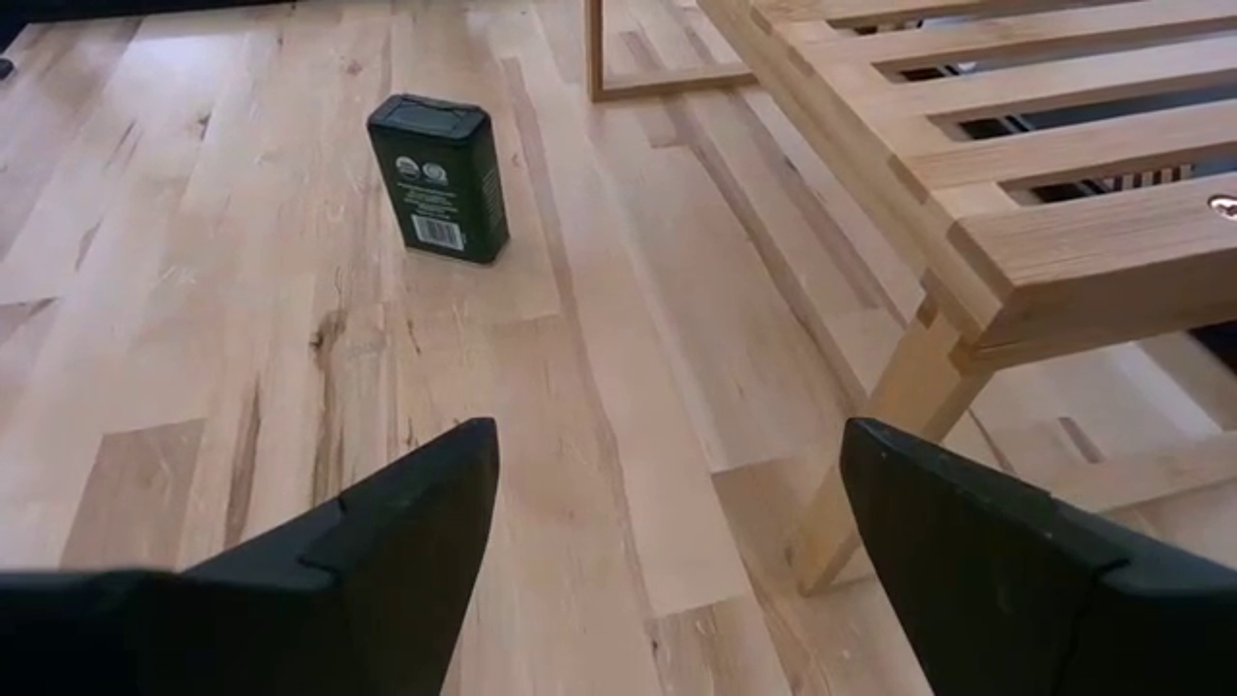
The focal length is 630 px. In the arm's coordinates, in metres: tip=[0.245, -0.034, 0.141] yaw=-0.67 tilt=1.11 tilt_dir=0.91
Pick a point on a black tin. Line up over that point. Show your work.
Black tin: at (439, 174)
Where the gripper would land: (652, 691)
Error right in the image: about -0.103 m
Error up in the image: about 0.225 m
Image right, in the arm's axes = (cos(yaw), sin(yaw)) = (cos(-0.67), sin(-0.67)) = (0.784, -0.621)
Image up, in the arm's axes = (-sin(yaw), cos(yaw)) = (0.621, 0.784)
Move = error right * image right + error up * image up = -0.103 * (0.784, -0.621) + 0.225 * (0.621, 0.784) = (0.059, 0.240) m
New position = tip + move = (0.245, -0.034) + (0.059, 0.240) = (0.304, 0.206) m
Length of the move = sqrt(0.059^2 + 0.240^2) = 0.247 m
Lined up already (within 0.02 m)? 0.247 >= 0.02, so no
